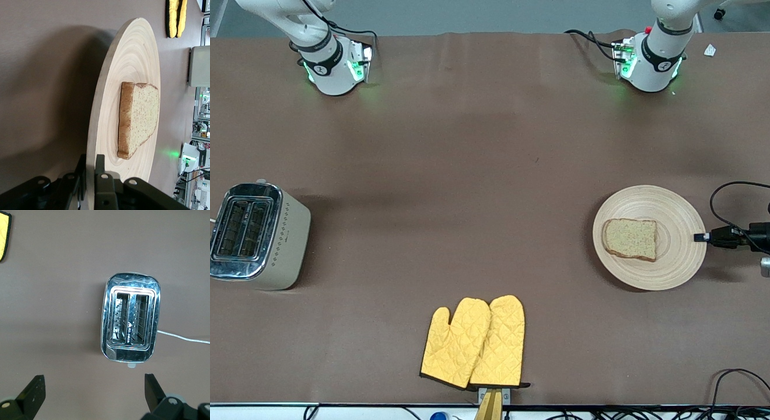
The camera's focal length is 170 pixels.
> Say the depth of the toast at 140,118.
Somewhere near 27.8 centimetres.
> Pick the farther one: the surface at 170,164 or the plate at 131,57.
The more distant is the surface at 170,164.
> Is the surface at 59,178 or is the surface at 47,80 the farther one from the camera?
That's the surface at 47,80.
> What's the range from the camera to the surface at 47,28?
That's 16.5 centimetres.
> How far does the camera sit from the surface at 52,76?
Maybe 17.5 centimetres.
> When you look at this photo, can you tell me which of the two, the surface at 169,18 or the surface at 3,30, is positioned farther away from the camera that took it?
Probably the surface at 169,18.
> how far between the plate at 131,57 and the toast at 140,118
9.8 centimetres or so.
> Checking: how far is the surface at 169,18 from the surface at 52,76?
roughly 47.3 centimetres
